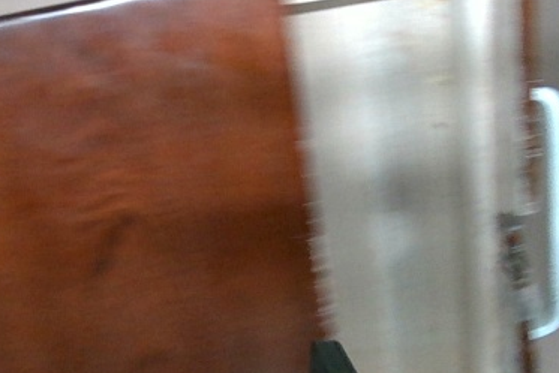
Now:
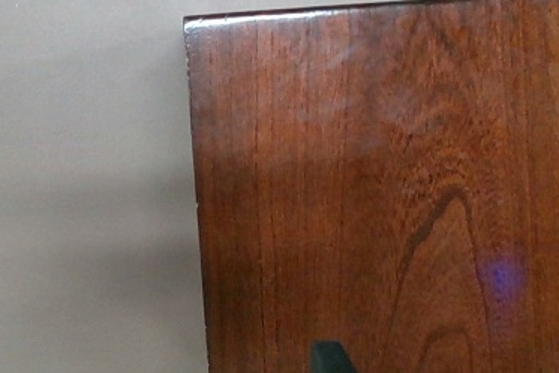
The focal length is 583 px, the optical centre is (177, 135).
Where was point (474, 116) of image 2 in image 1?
[133, 133]
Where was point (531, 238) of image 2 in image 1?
[224, 261]
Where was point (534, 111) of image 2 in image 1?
[200, 122]
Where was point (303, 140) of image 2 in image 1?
out of view
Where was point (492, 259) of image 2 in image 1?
[185, 285]
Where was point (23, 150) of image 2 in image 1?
out of view
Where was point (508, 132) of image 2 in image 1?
[175, 147]
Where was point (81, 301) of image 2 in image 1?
out of view
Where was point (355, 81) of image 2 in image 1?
out of view
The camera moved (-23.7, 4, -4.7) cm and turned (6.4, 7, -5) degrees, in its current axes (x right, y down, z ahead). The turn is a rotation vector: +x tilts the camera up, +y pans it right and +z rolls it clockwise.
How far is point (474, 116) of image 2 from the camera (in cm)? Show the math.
In image 1: (133, 133)
Lens distortion: small
Without the rotation = (133, 133) rotated by (-6.4, -7, 5) degrees = (57, 192)
Parallax in x = 57 - 474 = -417 px
Pixels from centre = 57 - 177 = -120 px
Depth = (focal length * move right - pixels from centre * move ahead) / parallax = (583 * (-23.7) - (-120) * (-4.7)) / (-417) = (-13817.1 - 564) / (-417) = -14381.1 / (-417) = 34.5 cm
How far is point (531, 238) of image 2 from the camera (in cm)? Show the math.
In image 1: (224, 261)
Lens distortion: small
Without the rotation = (224, 261) rotated by (-6.4, -7, 5) degrees = (139, 332)
Parallax in x = 139 - 531 = -392 px
Pixels from centre = 139 - 177 = -38 px
Depth = (focal length * move right - pixels from centre * move ahead) / parallax = (583 * (-23.7) - (-38) * (-4.7)) / (-392) = (-13817.1 - 178.6) / (-392) = -13995.7 / (-392) = 35.7 cm
